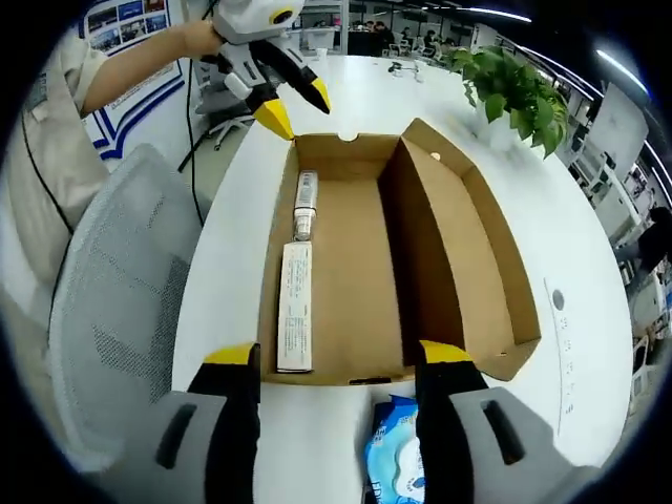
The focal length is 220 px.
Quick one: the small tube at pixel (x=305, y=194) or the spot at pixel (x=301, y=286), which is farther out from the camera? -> small tube at pixel (x=305, y=194)
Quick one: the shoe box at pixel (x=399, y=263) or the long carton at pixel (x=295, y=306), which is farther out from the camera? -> shoe box
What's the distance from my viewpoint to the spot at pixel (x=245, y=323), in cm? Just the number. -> 22.9
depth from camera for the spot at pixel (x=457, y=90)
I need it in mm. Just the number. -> 750
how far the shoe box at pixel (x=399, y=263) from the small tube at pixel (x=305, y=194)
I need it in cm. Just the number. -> 15.2
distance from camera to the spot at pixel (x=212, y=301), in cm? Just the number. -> 24.1
